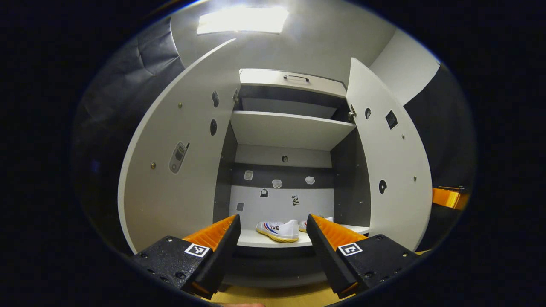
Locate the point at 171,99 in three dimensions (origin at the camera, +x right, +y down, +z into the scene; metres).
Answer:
(-0.131, -0.083, 0.127)

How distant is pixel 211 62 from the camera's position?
0.671 feet

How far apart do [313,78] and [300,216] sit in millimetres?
737

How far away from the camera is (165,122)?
12.8 cm

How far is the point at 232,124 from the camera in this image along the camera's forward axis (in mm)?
500

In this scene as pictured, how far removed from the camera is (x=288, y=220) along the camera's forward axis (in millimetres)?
533

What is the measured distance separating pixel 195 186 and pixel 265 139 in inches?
16.93

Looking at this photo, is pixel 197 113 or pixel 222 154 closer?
pixel 197 113

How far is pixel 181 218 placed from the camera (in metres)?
0.16

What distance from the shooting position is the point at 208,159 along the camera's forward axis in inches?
10.87

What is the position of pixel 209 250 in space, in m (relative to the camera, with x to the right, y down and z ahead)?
(-0.042, 0.072, 0.062)

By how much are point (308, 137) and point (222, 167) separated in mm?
372

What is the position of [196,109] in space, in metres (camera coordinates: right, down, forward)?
(-0.133, -0.090, 0.201)

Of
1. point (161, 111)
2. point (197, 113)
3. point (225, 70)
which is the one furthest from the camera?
point (225, 70)

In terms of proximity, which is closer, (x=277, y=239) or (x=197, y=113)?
(x=197, y=113)

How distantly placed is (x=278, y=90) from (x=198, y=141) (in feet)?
1.40

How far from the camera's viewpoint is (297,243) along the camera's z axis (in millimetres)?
280

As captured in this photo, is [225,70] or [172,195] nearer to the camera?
[172,195]

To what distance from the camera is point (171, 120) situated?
0.14 m

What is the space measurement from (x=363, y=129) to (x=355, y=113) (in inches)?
3.50

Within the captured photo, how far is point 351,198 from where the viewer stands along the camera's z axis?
434 millimetres

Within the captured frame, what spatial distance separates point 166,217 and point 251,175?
485mm

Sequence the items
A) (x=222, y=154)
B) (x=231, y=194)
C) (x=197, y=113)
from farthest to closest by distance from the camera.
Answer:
(x=231, y=194)
(x=222, y=154)
(x=197, y=113)
